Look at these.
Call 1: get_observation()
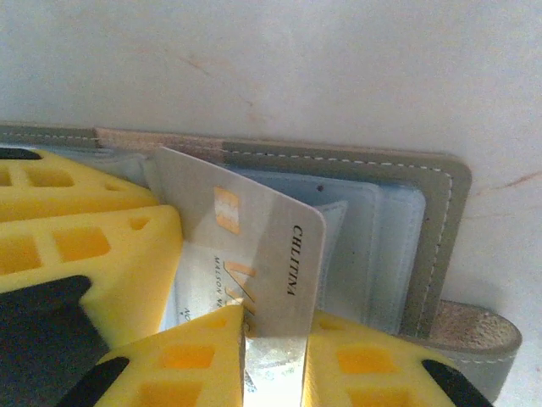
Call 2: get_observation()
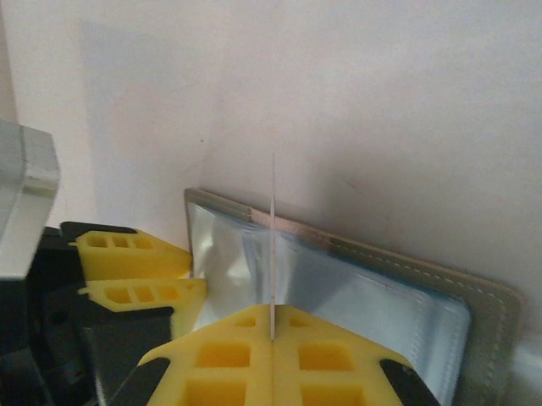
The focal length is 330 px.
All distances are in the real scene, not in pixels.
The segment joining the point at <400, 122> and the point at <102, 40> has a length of 24.7 cm.
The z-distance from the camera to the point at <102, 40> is 25.4 cm.
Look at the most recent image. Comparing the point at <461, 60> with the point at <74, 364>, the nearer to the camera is the point at <461, 60>.
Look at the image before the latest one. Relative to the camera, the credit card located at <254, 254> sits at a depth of 8.7 cm.
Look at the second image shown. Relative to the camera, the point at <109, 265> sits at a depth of 17.0 cm.
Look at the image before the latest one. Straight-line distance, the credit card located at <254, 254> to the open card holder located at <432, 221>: 4.5 cm.
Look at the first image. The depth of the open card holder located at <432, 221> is 8.0 cm.
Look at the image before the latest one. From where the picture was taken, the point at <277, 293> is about 8.6 cm away.
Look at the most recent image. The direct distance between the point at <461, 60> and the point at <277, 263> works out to 10.0 cm.
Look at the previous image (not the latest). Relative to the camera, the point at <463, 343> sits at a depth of 9.1 cm.
